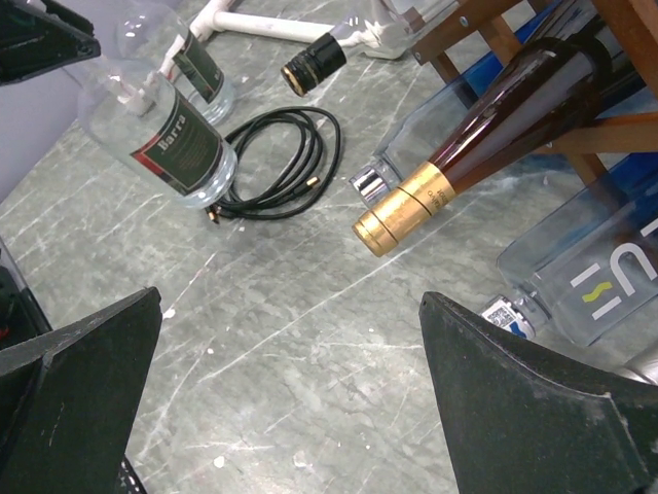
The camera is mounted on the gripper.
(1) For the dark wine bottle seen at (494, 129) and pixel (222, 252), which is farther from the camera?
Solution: Pixel (222, 252).
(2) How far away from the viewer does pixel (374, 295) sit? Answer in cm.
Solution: Roughly 41.5 centimetres.
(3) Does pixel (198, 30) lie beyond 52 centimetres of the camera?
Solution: Yes.
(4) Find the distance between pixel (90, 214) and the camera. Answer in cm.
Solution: Roughly 64.7 centimetres.
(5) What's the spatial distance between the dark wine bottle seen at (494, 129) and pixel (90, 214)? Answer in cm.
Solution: Roughly 59.3 centimetres.
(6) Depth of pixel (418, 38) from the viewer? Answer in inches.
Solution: Roughly 15.0 inches.
